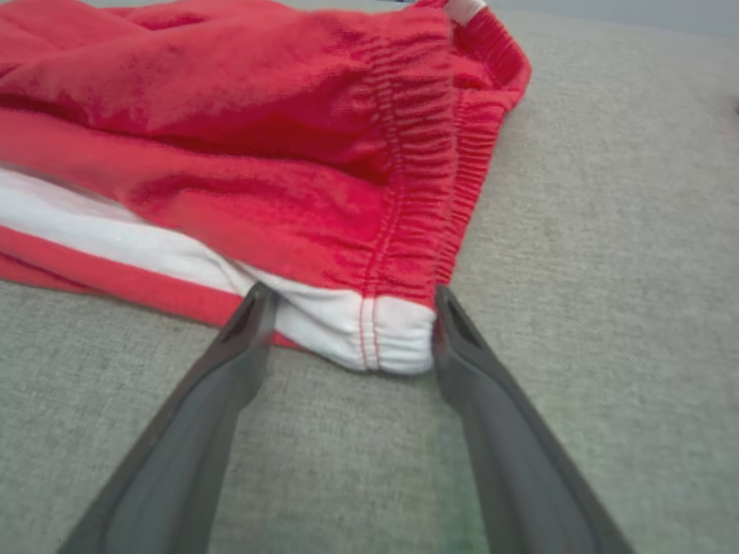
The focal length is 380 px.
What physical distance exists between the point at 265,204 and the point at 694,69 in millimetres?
260

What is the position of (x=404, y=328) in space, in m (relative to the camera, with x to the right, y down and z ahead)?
(0.008, 0.013, 0.092)

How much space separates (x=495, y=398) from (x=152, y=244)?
98 mm

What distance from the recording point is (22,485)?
7.6cm

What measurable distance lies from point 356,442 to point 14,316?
0.327ft

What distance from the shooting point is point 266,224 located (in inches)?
4.15

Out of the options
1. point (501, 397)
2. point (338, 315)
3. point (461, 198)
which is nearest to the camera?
point (501, 397)

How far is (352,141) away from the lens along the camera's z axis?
0.107m

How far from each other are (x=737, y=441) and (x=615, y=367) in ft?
0.102

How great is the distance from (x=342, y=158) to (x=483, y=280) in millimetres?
54

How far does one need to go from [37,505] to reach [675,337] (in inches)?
6.32

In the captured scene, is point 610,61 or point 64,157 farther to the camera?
point 610,61

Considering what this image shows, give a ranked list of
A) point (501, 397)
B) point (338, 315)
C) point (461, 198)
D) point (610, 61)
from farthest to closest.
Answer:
point (610, 61) → point (461, 198) → point (338, 315) → point (501, 397)

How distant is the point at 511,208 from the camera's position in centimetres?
12.9

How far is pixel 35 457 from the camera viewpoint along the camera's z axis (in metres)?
0.080

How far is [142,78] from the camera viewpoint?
10.7 cm

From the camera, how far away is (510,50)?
16.8 cm

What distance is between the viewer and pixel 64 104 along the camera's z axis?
4.50 inches

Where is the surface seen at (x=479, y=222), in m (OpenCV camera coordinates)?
(0.036, -0.018, 0.125)

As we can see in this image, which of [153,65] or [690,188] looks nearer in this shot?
[153,65]

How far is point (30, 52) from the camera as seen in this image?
123 millimetres

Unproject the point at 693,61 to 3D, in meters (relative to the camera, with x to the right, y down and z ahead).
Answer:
(0.194, -0.128, 0.221)
